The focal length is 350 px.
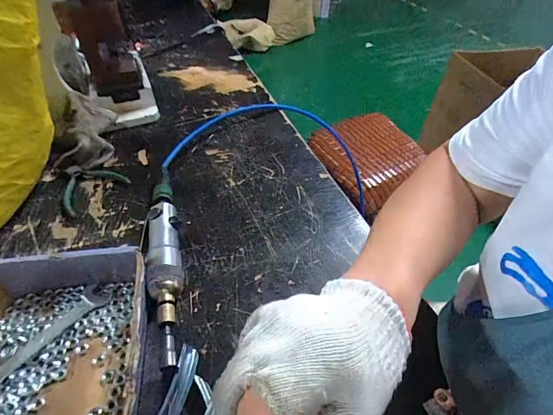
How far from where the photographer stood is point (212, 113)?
2.320 ft

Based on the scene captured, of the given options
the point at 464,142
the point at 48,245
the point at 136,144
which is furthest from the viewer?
the point at 136,144

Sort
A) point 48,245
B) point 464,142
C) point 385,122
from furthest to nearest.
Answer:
point 385,122 → point 48,245 → point 464,142

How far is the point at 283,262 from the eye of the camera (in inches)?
18.08

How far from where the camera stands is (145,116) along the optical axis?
0.669m

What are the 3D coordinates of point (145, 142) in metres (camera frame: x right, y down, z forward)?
(-0.242, -0.120, 0.640)

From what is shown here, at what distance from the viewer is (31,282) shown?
41.0cm

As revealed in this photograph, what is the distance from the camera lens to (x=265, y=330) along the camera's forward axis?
18.4cm

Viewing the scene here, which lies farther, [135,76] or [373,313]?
[135,76]

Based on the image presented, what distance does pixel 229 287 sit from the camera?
1.429 feet

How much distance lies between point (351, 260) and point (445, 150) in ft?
0.585

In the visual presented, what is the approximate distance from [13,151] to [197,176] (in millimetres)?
246

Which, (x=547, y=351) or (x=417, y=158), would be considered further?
(x=417, y=158)

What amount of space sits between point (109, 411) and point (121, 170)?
14.51 inches

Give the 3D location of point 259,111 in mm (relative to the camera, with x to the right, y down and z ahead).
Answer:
(-33, -187, 677)

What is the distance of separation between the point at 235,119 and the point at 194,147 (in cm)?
10.5

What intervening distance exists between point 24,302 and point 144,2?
3.706 ft

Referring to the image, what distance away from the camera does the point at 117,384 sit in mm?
355

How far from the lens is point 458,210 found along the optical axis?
31.0 cm

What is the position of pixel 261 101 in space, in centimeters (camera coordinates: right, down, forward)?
(-3.0, -21.5, 70.9)

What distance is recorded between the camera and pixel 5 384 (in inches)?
13.69

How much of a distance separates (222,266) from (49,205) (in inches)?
11.66
